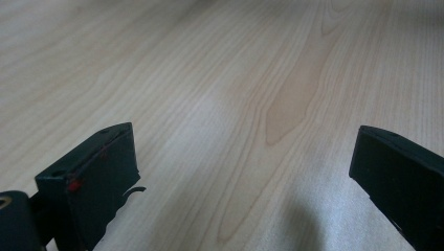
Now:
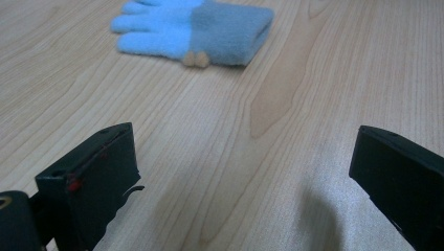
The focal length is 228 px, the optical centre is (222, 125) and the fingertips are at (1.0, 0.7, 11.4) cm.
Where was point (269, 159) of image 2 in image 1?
[284, 165]
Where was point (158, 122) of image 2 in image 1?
[178, 124]
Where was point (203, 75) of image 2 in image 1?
[221, 82]
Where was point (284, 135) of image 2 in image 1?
[298, 144]
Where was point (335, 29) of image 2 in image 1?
[347, 47]
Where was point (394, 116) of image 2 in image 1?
[401, 132]
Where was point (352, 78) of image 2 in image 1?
[362, 94]
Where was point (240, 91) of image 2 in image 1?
[256, 99]
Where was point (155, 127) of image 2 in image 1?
[175, 128]
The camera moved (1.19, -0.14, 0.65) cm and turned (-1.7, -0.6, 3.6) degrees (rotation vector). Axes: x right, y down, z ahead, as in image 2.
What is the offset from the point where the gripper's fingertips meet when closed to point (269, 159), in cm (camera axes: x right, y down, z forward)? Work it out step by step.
Same point in image 1: (284, 165)
Lens distortion: small
With the camera's turn undone = (284, 165) rotated by (1.7, 0.6, -3.6) degrees = (288, 154)
Shift in x = 288 - 269 = 19 px
Pixels from centre = 288 - 222 = 66 px
Depth = (focal length × move right - pixels from centre × move ahead) / shift = (228 × 1.19 - 66 × 0.65) / 19 = (271.32 - 42.9) / 19 = 228.42 / 19 = 12.0 cm
Right of the camera = (x - centre x) × depth / focal length = (269 - 222) × 12.0 / 228 = 2.5 cm
Down from the camera = (y - centre y) × depth / focal length = (159 - 125) × 12.0 / 228 = 1.8 cm
Offset = (right, down, depth) - fingertips = (2.5, 1.8, 12.0) - (1.0, 0.7, 11.4) = (1.5, 1.1, 0.6) cm
Between the fingers? maybe
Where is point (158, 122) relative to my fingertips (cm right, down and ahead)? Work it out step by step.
Same point in image 1: (178, 124)
Lens distortion: small
With the camera's turn undone = (178, 124) rotated by (1.7, 0.6, -3.6) degrees = (180, 120)
Shift in x = 180 - 158 = 22 px
Pixels from centre = 180 - 222 = -42 px
Depth = (focal length × move right - pixels from centre × move ahead) / shift = (228 × 1.19 - (-42) × 0.65) / 22 = (271.32 - (-27.3)) / 22 = 298.62 / 22 = 13.6 cm
Right of the camera = (x - centre x) × depth / focal length = (158 - 222) × 13.6 / 228 = -3.8 cm
Down from the camera = (y - centre y) × depth / focal length = (122 - 125) × 13.6 / 228 = -0.2 cm
Offset = (right, down, depth) - fingertips = (-3.8, -0.2, 13.6) - (1.0, 0.7, 11.4) = (-4.8, -0.9, 2.2) cm
Between the fingers? no
